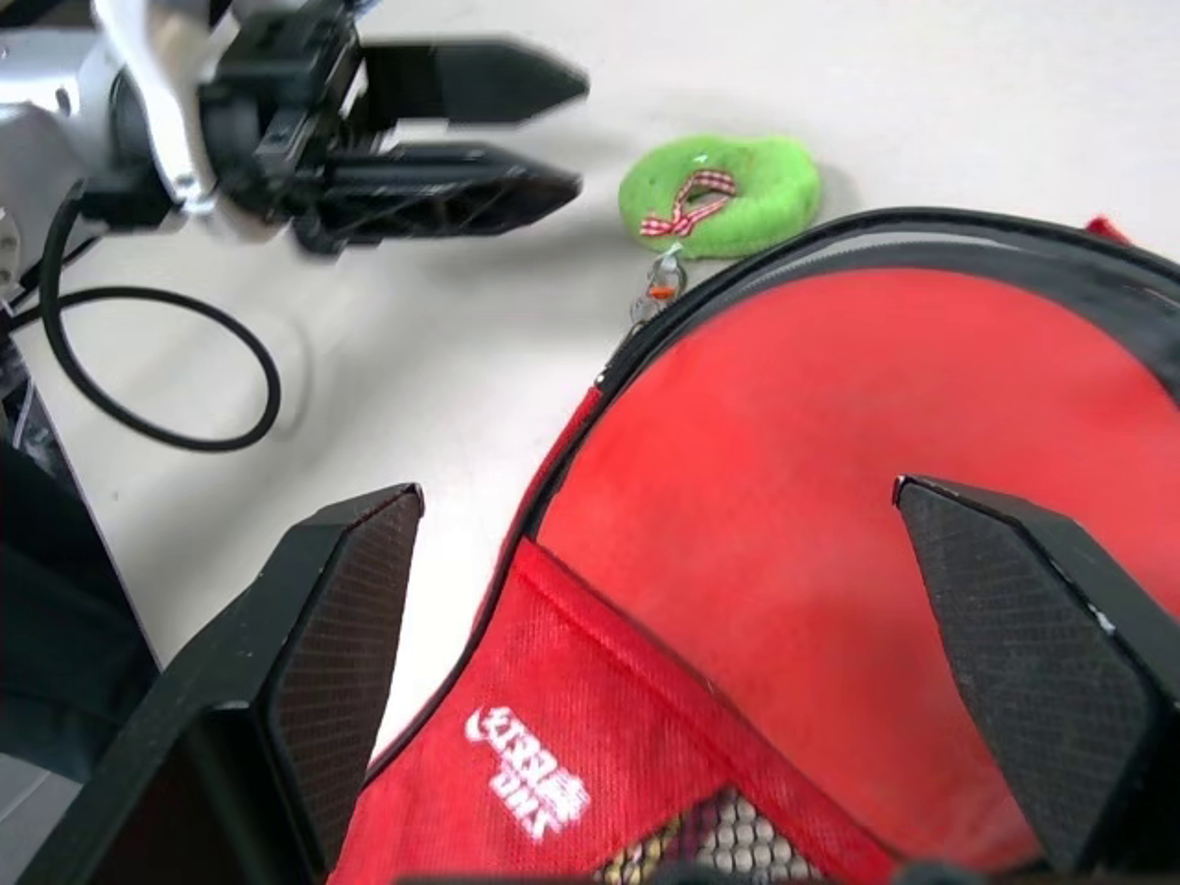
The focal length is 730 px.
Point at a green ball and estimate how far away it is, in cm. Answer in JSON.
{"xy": [777, 176], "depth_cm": 25.3}
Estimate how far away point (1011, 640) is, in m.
0.078
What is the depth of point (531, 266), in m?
0.306
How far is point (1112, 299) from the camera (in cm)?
18.3
